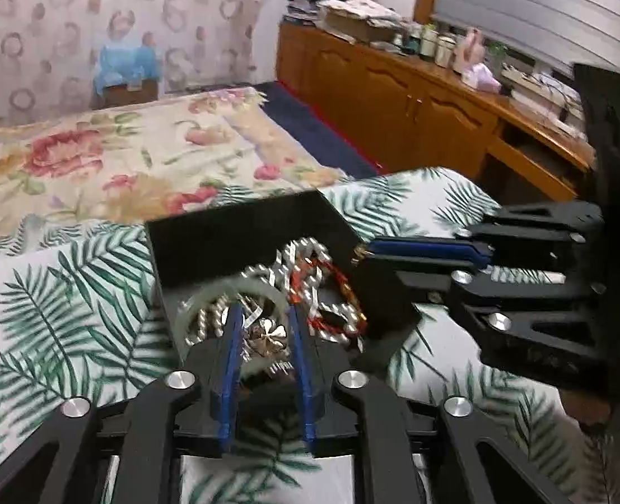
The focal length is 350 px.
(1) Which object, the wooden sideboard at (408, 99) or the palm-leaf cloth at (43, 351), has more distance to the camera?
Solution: the wooden sideboard
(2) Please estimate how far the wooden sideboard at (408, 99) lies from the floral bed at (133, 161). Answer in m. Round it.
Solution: roughly 1.14 m
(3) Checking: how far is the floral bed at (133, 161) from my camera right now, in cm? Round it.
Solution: roughly 84 cm
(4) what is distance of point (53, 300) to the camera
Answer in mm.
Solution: roughly 198 mm
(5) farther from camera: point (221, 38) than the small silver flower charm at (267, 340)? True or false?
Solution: true
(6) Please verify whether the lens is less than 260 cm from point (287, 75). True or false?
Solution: true
